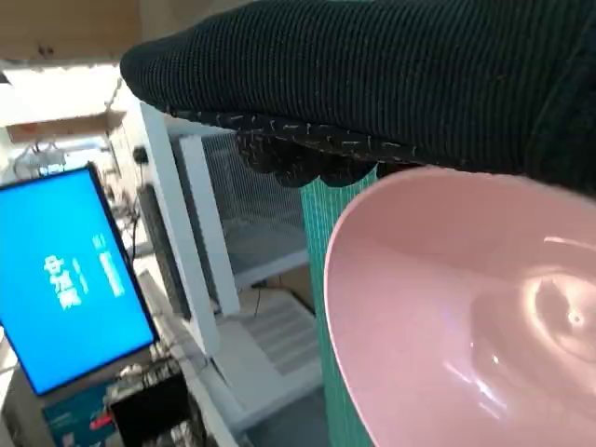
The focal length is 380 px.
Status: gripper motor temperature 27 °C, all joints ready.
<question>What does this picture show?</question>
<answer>A shiny pink bowl is close to the camera beneath a dark ribbed shape, with a lit blue screen, white equipment and a cluttered counter in the background.</answer>
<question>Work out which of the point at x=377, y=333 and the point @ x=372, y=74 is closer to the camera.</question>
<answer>point @ x=372, y=74</answer>
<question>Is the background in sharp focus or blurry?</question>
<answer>Somewhat blurry</answer>
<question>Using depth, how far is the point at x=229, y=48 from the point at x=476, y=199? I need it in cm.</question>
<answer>8</answer>
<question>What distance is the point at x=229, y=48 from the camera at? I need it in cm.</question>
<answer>7</answer>
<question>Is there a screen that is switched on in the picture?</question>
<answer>Yes, a screen on the left is lit up.</answer>
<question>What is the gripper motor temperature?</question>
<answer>27 °C</answer>
